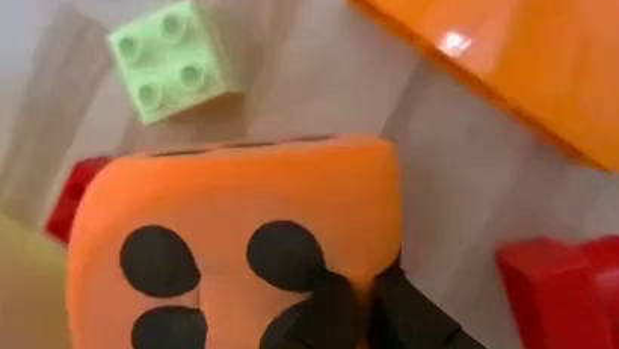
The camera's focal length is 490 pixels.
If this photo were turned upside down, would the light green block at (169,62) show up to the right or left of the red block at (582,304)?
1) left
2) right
2
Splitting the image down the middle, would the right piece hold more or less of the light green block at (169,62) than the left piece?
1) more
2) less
2
